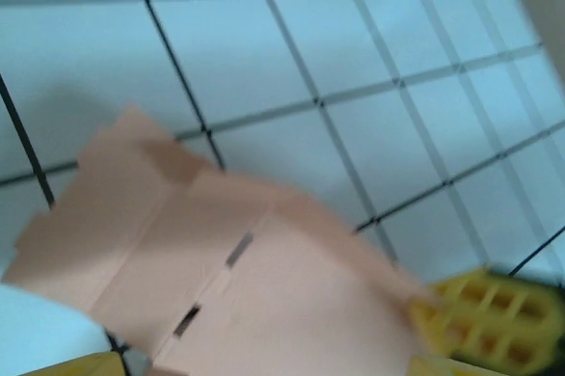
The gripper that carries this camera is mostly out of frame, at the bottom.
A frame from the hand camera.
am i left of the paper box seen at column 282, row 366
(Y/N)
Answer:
Y
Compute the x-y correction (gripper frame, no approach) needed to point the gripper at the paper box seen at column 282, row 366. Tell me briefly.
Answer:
The gripper should go 1.1 cm right and 9.6 cm down.
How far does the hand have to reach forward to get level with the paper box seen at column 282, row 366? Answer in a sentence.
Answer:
Moving straight along its axis, the tool tip reaches the level of the paper box seen at column 282, row 366 after 9.5 cm.
